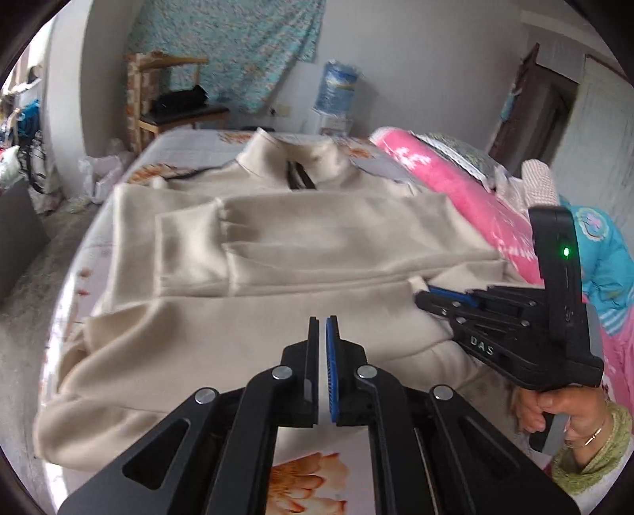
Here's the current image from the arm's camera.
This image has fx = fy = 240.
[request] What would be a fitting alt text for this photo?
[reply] Black grippers, one held by a hand, over a beige garment spread on a bed in a home.
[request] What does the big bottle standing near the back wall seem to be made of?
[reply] It seems to be made of clear, bluish plastic.
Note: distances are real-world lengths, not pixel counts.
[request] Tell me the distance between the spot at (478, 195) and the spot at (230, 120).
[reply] 160.9 cm
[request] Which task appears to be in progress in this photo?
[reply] Someone seems to be using hand-held grippers to fold or arrange a garment laid out on a bed.
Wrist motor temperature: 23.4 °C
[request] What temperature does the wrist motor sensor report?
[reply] 23.4 °C
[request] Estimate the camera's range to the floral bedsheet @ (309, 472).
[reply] 11.3 cm
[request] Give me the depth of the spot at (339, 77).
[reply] 122.9 cm
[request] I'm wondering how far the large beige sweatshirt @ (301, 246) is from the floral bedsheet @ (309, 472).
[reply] 19.1 cm
